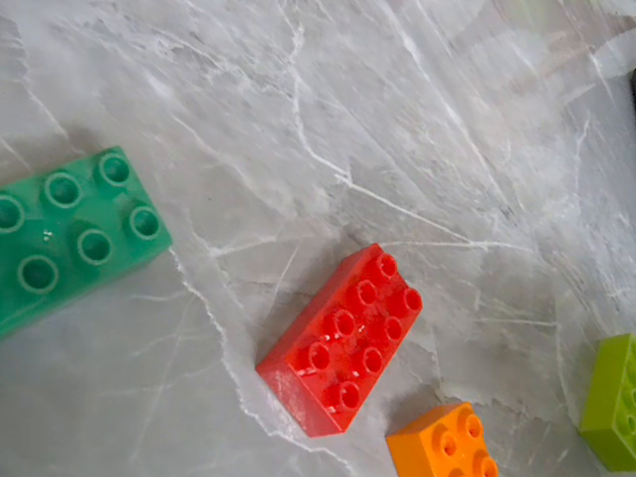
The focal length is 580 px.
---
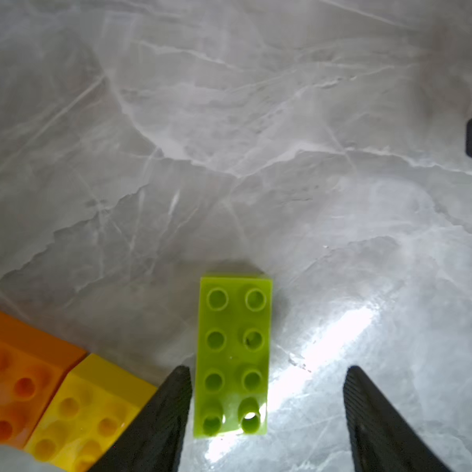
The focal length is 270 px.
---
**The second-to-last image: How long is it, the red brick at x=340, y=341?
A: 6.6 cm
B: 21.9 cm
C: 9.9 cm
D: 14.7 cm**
A

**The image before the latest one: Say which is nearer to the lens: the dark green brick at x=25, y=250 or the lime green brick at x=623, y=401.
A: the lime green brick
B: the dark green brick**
B

